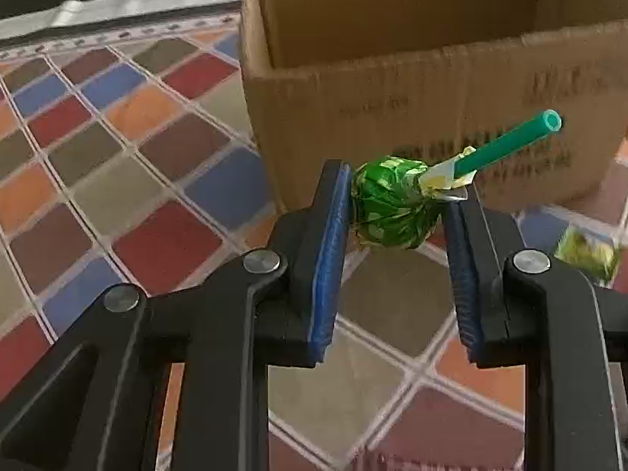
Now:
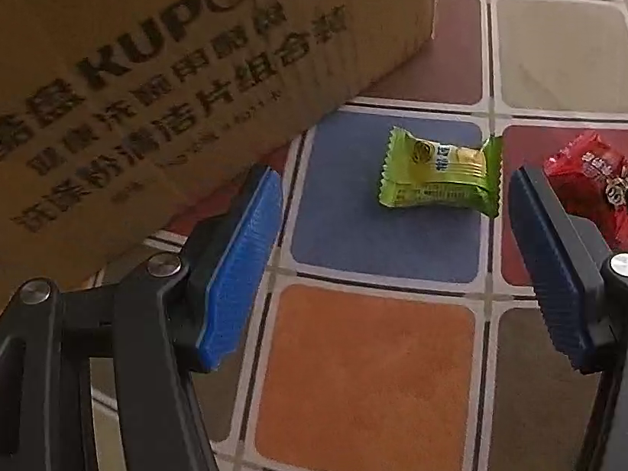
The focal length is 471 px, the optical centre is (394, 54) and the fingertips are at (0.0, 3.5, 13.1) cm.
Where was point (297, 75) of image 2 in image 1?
[537, 180]
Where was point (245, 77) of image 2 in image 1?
[517, 172]
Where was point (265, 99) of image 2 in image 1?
[518, 186]
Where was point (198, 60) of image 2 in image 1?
[507, 155]
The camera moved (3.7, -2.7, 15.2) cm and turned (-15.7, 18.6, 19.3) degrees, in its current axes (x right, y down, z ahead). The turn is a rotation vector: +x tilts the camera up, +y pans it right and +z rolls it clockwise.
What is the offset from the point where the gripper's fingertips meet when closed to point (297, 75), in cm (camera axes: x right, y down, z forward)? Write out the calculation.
Match in image 1: (537, 180)
Lens distortion: too large to triangulate
Estimated depth ≈ 16.2 cm
Right of the camera = (x − centre x) × depth / focal length = (297 − 394) × 16.2 / 471 = -3.3 cm
Down from the camera = (y − centre y) × depth / focal length = (75 − 54) × 16.2 / 471 = 0.7 cm
Offset = (right, down, depth) − fingertips = (-3.3, 0.7, 16.2) − (0.0, 3.5, 13.1) = (-3.3, -2.8, 3.1) cm
Between the fingers? no
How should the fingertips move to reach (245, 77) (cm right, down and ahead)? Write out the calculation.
Match in image 1: (517, 172)
Lens distortion: too large to triangulate
Estimated depth ≈ 14.4 cm
Right of the camera = (x − centre x) × depth / focal length = (245 − 394) × 14.4 / 471 = -4.6 cm
Down from the camera = (y − centre y) × depth / focal length = (77 − 54) × 14.4 / 471 = 0.7 cm
Offset = (right, down, depth) − fingertips = (-4.6, 0.7, 14.4) − (0.0, 3.5, 13.1) = (-4.6, -2.8, 1.3) cm
Between the fingers? no
